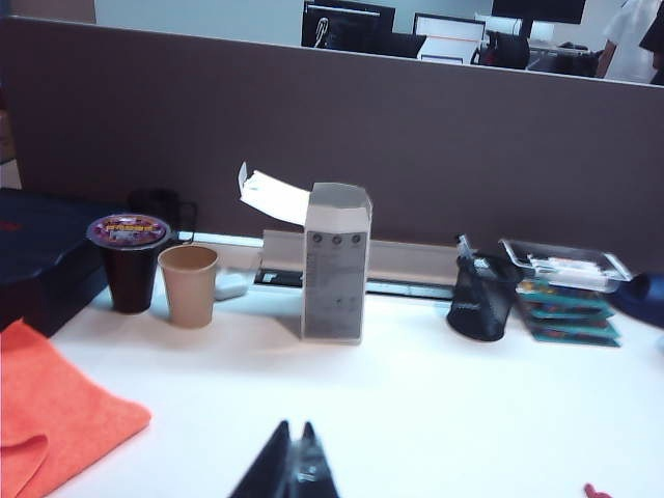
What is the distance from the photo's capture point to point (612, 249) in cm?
85.2

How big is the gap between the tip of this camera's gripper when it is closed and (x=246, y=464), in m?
0.385

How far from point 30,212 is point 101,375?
1.034ft

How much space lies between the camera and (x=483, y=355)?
2.058ft

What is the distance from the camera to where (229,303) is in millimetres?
684

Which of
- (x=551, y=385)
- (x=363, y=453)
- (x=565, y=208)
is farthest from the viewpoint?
(x=565, y=208)

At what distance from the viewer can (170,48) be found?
0.709 metres

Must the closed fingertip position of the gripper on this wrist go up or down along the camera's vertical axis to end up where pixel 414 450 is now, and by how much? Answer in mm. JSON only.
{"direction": "down", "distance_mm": 161}

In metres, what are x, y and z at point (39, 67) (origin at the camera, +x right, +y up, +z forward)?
(-0.459, 0.278, 0.720)

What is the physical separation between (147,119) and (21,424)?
486mm

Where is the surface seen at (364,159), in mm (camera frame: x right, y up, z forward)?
(39, 151, 778)

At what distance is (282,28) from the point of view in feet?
10.472

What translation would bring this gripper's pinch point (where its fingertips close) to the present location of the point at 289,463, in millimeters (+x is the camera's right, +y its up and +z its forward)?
(-1, -4, -3)

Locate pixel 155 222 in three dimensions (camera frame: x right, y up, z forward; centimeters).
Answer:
(-24.8, 3.7, 63.0)

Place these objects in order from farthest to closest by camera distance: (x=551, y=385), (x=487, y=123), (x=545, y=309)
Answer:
(x=487, y=123) → (x=545, y=309) → (x=551, y=385)

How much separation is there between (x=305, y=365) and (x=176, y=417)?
6.17 inches

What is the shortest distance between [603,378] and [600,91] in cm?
43.0

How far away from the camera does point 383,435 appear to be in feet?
1.584

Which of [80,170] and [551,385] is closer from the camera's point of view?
[551,385]

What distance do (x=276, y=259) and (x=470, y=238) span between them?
0.345m

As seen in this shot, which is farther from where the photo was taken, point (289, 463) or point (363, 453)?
point (363, 453)

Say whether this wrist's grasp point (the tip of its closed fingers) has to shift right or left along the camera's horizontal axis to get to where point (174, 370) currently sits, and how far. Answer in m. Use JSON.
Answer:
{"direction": "left", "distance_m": 0.181}

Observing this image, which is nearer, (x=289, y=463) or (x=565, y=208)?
(x=289, y=463)

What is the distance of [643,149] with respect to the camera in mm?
769

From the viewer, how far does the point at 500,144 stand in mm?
765

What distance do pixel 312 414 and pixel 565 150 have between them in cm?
58.4

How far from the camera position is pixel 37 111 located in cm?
74.8
